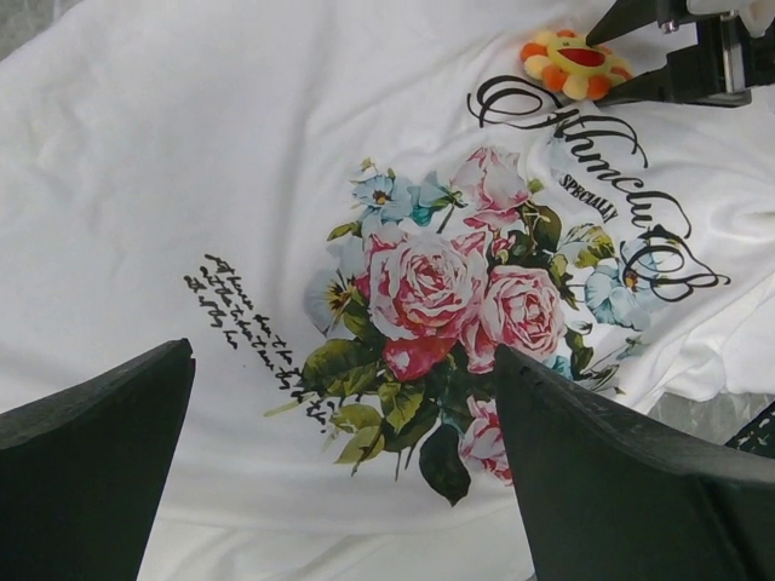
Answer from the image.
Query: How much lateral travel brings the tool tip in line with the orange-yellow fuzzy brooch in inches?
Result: right: 5.2
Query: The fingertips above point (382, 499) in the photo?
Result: yes
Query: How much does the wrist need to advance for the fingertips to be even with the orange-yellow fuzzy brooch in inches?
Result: 8.5
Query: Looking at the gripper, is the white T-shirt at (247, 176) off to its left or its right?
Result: left
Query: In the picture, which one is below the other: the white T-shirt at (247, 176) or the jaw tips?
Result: the jaw tips
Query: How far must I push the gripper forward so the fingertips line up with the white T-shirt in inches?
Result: 5.7
